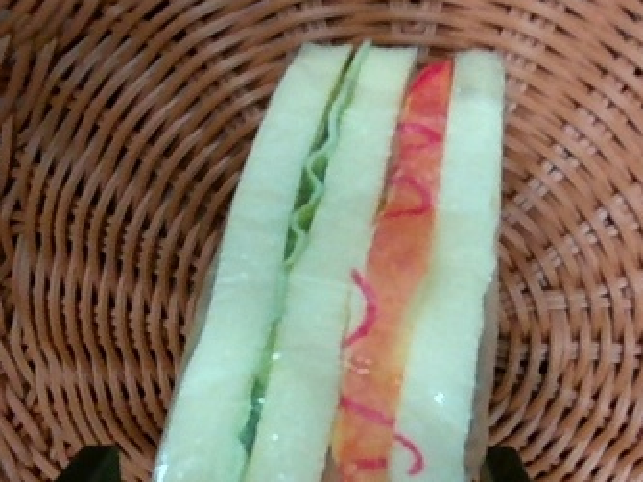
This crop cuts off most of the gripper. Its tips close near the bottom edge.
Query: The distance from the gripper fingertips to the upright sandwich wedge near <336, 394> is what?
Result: Around 4.8 centimeters
